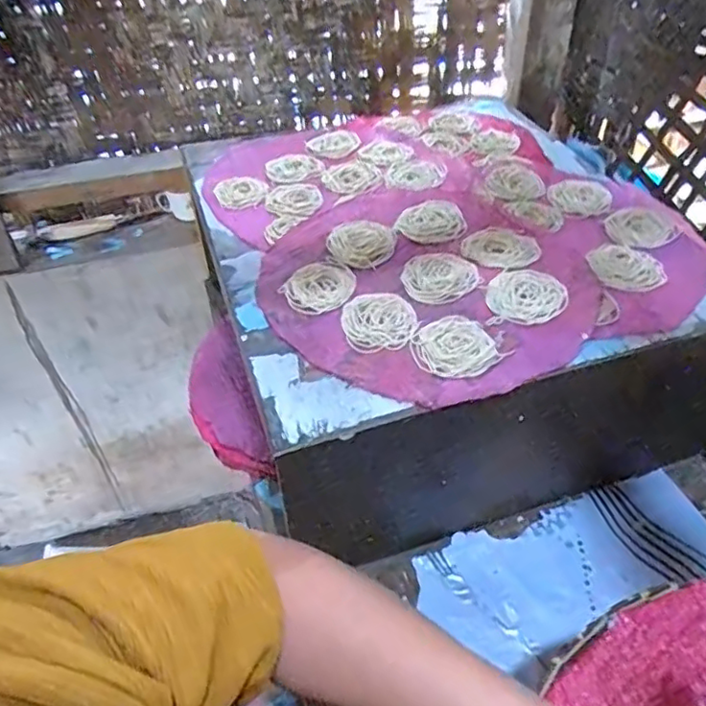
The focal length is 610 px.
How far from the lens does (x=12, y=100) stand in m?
1.012

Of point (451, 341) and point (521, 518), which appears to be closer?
point (451, 341)

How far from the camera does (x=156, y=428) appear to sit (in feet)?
4.479

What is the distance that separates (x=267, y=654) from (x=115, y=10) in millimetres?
1017

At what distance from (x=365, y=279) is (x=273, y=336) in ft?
0.436

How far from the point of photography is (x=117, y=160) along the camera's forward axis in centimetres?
109.4

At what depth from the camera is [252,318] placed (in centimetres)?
61.4

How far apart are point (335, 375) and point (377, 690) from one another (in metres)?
0.286

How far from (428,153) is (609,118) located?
16.34 inches

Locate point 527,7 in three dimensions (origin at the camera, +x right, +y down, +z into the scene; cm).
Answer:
(30.4, -60.4, 105.6)

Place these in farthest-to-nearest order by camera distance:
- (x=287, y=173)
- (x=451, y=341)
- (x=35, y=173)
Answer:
(x=35, y=173), (x=287, y=173), (x=451, y=341)

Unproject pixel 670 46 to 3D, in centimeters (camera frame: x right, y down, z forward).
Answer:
(47.3, -45.6, 90.0)

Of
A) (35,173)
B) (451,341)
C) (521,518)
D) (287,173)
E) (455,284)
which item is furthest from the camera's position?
(35,173)

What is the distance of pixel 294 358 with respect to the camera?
577 mm

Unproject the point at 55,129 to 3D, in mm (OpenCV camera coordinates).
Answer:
(-513, -386, 1047)

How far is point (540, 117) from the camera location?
3.892ft

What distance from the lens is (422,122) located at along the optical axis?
36.59 inches

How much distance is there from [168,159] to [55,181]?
18.9 centimetres

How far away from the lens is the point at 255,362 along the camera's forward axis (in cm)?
57.3

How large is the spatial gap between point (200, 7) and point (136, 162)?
0.904ft

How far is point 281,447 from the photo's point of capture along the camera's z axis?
0.503 meters

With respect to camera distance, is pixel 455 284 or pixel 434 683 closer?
pixel 434 683
